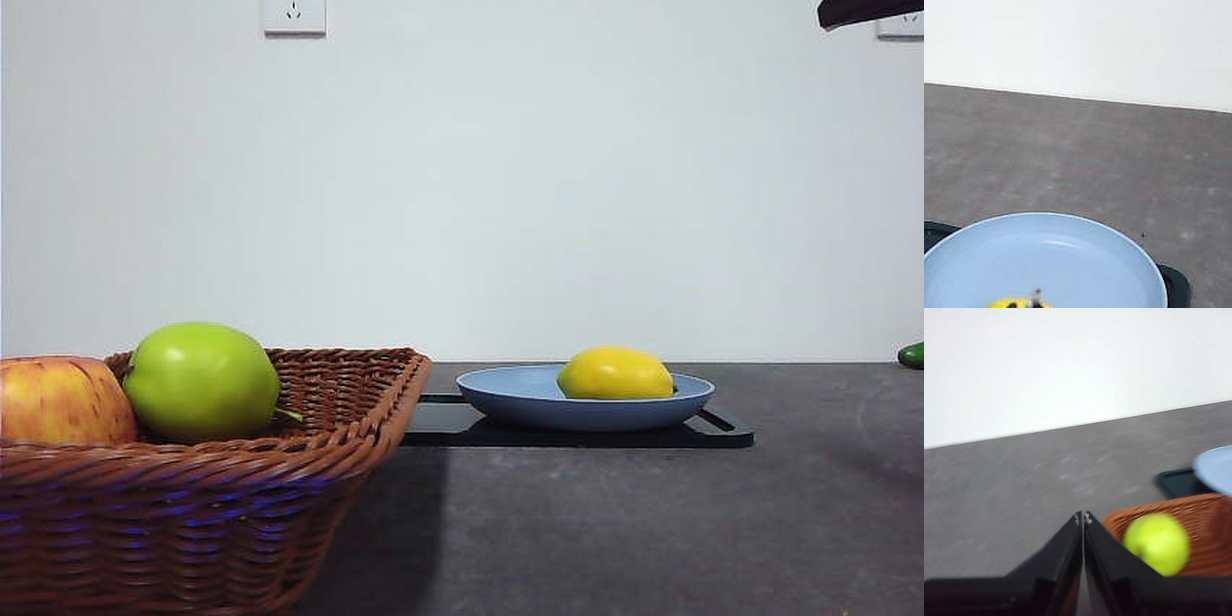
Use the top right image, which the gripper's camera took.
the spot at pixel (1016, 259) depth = 478 millimeters.
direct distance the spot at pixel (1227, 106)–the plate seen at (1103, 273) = 383 millimeters.
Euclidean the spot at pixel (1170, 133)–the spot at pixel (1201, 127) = 42 millimeters.
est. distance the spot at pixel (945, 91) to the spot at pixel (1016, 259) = 417 millimeters.
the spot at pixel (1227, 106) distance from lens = 768 millimeters.
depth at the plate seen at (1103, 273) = 465 millimeters.
